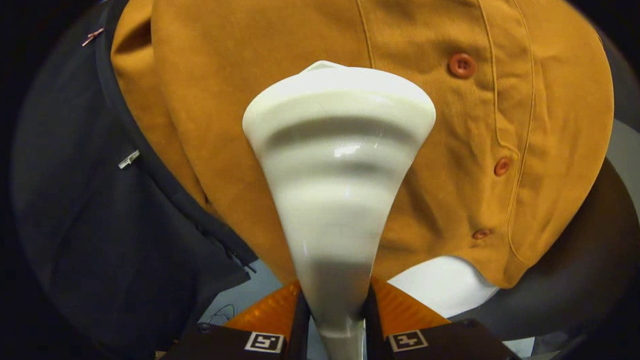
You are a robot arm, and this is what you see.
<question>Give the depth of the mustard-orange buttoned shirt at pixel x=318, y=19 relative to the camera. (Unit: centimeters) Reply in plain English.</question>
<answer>It's about 8.3 cm away.</answer>
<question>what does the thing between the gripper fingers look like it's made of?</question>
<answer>smooth, shiny plastic or ceramic</answer>
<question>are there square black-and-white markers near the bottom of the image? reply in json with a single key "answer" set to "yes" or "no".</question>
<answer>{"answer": "yes"}</answer>
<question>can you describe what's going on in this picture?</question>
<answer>a gripper with orange fingers is holding a glossy, pale object that flares out wide at the far end. behind it there's a mustard-orange garment with buttons down the front, and some dark navy or black fabric on the left. the view is rounded and dark at the corners, like a fisheye lens.</answer>
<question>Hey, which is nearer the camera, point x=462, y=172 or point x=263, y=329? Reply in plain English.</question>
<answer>I'd say point x=263, y=329.</answer>
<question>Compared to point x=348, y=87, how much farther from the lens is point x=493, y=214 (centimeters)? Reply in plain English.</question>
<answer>Roughly 3.9 cm farther from the camera.</answer>
